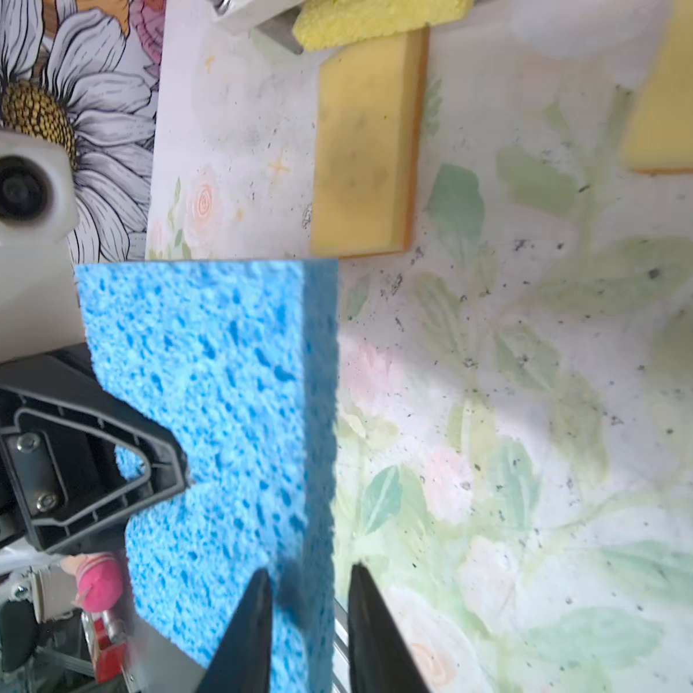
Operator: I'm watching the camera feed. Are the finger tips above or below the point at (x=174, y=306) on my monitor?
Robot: below
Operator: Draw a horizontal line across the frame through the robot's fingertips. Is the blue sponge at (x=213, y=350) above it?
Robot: yes
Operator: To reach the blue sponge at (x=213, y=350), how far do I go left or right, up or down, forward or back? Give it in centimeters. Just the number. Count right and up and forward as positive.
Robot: (-2.1, 5.0, 2.1)
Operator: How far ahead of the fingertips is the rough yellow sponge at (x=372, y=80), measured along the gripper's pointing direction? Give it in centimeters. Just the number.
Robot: 20.6
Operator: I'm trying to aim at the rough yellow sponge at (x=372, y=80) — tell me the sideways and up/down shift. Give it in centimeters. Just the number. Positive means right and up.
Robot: (3.9, 12.5)
